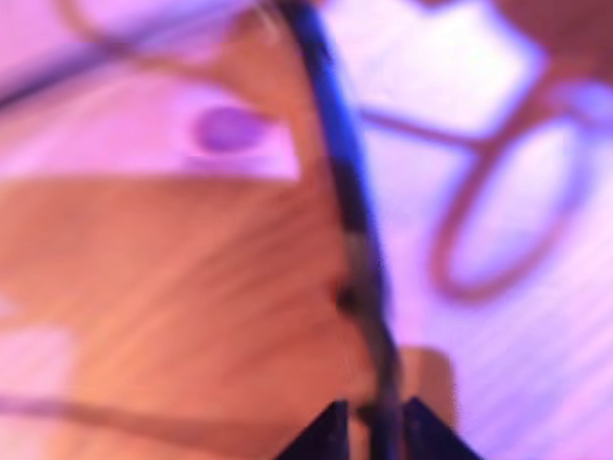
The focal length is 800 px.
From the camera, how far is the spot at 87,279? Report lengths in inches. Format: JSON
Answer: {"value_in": 7.6}
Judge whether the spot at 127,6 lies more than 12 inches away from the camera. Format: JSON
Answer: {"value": false}
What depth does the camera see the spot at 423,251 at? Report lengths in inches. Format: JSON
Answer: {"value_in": 7.3}
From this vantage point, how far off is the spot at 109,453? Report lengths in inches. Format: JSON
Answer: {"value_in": 7.8}
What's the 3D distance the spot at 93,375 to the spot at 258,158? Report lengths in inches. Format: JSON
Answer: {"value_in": 2.6}
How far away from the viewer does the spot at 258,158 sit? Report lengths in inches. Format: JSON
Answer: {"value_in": 7.3}
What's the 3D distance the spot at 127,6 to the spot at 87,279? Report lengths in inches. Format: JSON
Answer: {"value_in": 2.5}
